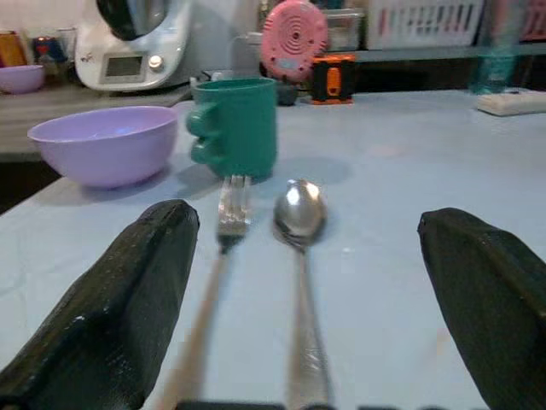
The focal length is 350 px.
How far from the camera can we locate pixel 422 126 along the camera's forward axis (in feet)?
1.690

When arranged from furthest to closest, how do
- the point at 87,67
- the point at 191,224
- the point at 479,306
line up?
the point at 87,67, the point at 191,224, the point at 479,306

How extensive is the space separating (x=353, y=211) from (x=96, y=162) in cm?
23.1

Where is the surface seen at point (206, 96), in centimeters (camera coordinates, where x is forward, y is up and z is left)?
(30.2, 9.1, 5.8)

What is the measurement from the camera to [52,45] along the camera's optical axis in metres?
1.049

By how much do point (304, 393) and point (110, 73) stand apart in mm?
901

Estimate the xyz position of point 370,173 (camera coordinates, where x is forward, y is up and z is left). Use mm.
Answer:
(366, 29, -105)

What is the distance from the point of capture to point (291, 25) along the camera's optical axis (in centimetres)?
69.3

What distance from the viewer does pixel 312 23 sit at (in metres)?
0.693

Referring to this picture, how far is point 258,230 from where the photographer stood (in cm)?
27.4

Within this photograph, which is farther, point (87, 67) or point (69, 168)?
point (87, 67)

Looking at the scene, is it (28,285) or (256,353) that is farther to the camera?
(28,285)

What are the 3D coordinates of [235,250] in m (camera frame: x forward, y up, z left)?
(0.252, -0.036, 0.027)

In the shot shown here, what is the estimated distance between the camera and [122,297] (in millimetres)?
60

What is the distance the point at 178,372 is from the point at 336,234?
5.82 inches

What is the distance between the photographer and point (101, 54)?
86.3 centimetres

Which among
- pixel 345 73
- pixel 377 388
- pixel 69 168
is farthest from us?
pixel 345 73

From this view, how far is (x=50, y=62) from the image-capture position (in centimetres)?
105.4

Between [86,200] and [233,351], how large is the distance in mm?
253

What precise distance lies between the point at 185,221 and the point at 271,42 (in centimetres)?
69.8

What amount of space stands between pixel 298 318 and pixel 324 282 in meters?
0.034

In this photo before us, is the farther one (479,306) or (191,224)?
(191,224)

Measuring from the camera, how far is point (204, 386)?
16.1 centimetres
